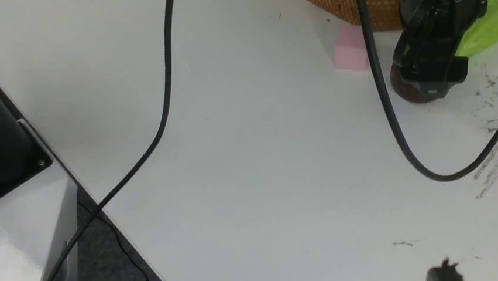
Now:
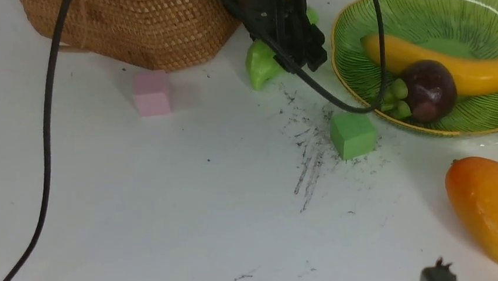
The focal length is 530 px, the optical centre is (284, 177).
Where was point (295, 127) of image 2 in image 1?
[490, 111]
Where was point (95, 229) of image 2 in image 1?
[274, 161]
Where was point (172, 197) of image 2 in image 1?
[350, 151]
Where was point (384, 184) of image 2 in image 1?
out of view
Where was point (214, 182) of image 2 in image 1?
[393, 147]
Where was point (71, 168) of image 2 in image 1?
[263, 101]
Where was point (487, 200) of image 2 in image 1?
out of view
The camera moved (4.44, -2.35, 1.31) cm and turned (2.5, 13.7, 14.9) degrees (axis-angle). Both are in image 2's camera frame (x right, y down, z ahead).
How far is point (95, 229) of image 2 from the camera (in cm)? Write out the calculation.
Match in image 1: (274, 161)
Lens distortion: small
With the camera's turn undone = (274, 161) rotated by (-2.5, -13.7, -14.9) degrees = (145, 204)
Disparity in x = 145 - 95 = 50 px
Pixels from centre = 145 - 284 = -139 px
Depth = (focal length * move right - pixels from centre * move ahead) / disparity = (530 * 4.44 - (-139) * 1.31) / 50 = (2353.2 - (-182.09)) / 50 = 2535.29 / 50 = 50.7 cm
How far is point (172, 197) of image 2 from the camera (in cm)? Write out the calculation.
Match in image 1: (350, 151)
Lens distortion: small
With the camera's turn undone = (350, 151) rotated by (-2.5, -13.7, -14.9) degrees = (218, 174)
Disparity in x = 218 - 172 = 46 px
Pixels from centre = 218 - 284 = -66 px
Depth = (focal length * move right - pixels from centre * move ahead) / disparity = (530 * 4.44 - (-66) * 1.31) / 46 = (2353.2 - (-86.46)) / 46 = 2439.66 / 46 = 53.0 cm
